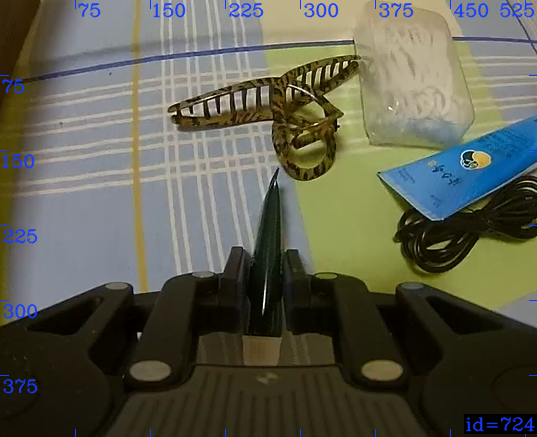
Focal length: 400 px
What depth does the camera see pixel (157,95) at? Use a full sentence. The depth at pixel (157,95) is 19.5 cm.
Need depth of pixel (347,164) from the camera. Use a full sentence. The picture puts pixel (347,164) at a depth of 19.2 cm.
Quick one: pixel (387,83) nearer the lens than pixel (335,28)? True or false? True
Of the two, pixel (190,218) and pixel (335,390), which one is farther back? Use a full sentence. Given pixel (190,218) and pixel (335,390), the farther one from the lens is pixel (190,218).
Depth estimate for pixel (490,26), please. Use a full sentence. The estimated depth of pixel (490,26) from the camera is 23.8 cm.
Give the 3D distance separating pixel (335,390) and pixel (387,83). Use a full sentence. Pixel (335,390) and pixel (387,83) are 16.2 cm apart.
